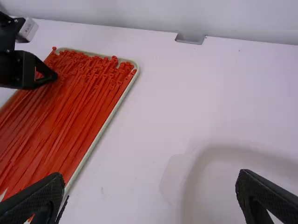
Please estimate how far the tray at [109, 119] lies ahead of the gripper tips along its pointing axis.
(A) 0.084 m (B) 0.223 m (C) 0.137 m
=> (B) 0.223 m
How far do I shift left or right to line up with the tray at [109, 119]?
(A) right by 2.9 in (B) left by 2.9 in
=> (B) left by 2.9 in
